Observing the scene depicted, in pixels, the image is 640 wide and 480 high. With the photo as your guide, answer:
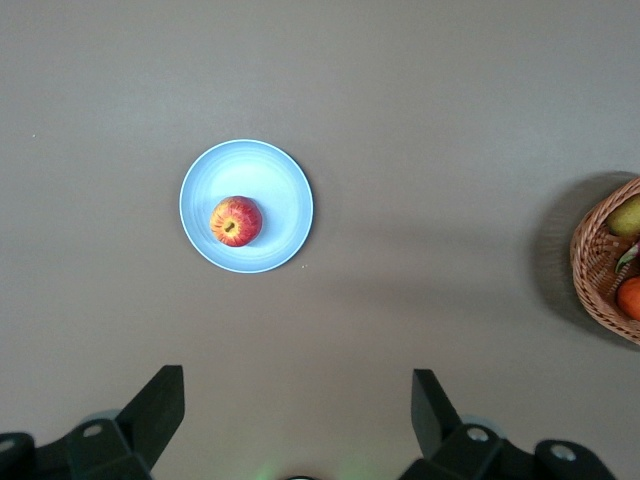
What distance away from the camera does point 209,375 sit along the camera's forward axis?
65.3 centimetres

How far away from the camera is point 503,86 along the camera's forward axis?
22.16 inches

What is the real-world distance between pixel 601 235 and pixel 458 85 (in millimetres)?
312

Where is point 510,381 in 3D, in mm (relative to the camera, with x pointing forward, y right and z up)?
(646, 315, -231)

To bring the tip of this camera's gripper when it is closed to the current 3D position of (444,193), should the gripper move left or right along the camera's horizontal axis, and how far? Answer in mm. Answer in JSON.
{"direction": "right", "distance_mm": 196}

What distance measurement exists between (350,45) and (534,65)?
0.881ft

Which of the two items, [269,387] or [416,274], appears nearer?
[416,274]

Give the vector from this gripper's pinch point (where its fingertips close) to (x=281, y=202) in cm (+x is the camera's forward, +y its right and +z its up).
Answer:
(42.5, -5.3, 12.6)

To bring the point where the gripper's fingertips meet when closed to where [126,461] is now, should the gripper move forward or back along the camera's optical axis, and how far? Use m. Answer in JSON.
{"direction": "back", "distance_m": 0.079}

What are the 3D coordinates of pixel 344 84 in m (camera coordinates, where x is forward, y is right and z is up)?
(0.565, 0.031, 0.234)

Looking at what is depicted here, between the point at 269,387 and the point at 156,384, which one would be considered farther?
the point at 269,387

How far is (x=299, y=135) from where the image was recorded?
579 mm

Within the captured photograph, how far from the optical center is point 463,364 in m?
0.642

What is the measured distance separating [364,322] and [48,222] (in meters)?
0.529

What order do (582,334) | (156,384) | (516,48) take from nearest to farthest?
(156,384)
(516,48)
(582,334)

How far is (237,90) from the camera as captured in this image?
22.40 inches

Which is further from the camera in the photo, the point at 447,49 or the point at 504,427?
the point at 504,427

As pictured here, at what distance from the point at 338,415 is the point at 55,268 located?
0.527 metres

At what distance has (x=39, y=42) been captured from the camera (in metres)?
0.561

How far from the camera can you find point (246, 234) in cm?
54.4

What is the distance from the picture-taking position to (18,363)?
65.3 cm

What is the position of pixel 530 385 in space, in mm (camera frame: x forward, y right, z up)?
(647, 349, -238)

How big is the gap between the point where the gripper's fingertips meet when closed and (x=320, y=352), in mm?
492

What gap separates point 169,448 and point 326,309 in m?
0.381

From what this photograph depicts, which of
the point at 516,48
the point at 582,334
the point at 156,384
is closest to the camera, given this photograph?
the point at 156,384

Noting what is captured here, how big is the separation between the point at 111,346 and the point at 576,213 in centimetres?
78.0

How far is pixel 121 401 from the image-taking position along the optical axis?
0.663 metres
